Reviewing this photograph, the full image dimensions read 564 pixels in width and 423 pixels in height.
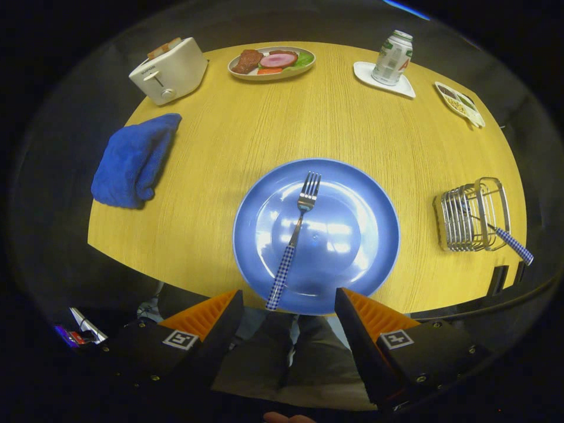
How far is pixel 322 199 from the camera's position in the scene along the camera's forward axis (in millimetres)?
250

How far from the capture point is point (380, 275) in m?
0.21

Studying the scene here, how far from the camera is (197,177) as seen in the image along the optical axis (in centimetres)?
28.6

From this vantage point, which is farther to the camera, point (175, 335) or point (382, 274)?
point (382, 274)

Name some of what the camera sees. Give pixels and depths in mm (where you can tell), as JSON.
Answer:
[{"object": "white toaster", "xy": [168, 71]}, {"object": "small snack tray", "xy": [459, 103]}, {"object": "blue plate", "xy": [358, 247], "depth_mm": 234}, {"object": "matching checked handle", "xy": [512, 239]}, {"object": "fork", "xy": [294, 235], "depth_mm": 237}, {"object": "blue cloth", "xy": [134, 161], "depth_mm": 232}]

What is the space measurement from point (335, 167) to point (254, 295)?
8.98 inches

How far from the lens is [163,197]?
28.9 cm

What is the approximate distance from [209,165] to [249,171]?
0.07m

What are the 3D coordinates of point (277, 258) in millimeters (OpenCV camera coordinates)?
(-6, 69, 238)

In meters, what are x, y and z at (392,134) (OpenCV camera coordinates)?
(0.185, -0.152, 0.264)

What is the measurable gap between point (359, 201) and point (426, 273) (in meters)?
0.17

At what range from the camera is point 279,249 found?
242 mm

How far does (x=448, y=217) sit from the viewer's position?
0.21 m

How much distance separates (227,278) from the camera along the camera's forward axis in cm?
25.3

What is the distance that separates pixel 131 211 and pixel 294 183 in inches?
12.58

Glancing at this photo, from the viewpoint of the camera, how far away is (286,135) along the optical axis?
0.28 m

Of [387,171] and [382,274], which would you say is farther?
[387,171]
